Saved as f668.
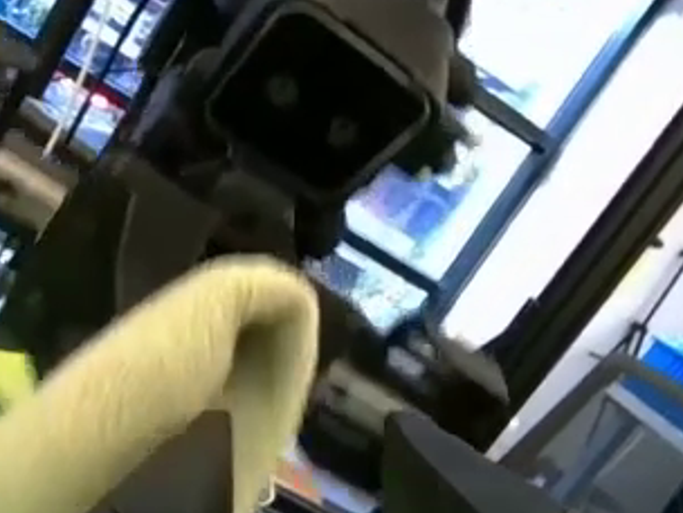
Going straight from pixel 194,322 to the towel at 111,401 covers 1.7 centimetres.
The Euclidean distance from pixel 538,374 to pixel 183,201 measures 49.6 centimetres.
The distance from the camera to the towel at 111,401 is 10.0 centimetres.
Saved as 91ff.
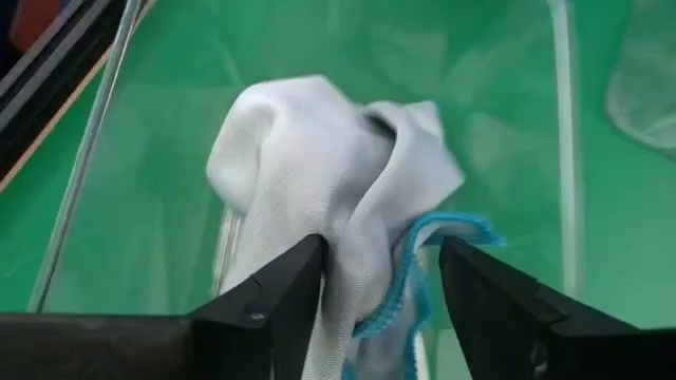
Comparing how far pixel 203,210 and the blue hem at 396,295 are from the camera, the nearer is the blue hem at 396,295.
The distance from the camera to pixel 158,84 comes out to 22.6 centimetres.
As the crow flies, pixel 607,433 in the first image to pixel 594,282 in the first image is 94.1 centimetres.
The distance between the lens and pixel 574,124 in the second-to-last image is 335.4 centimetres.
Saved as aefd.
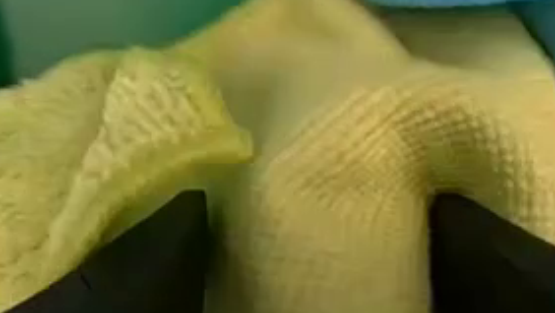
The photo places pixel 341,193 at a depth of 9.8 centimetres.
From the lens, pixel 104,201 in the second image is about 20.6 centimetres away.
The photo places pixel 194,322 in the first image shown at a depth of 10.8 centimetres.
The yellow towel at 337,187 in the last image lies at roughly 9.8 centimetres from the camera.
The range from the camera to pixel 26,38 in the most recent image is 16.2 centimetres.
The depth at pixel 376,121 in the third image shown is 9.9 centimetres.
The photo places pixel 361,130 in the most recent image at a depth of 9.9 centimetres.
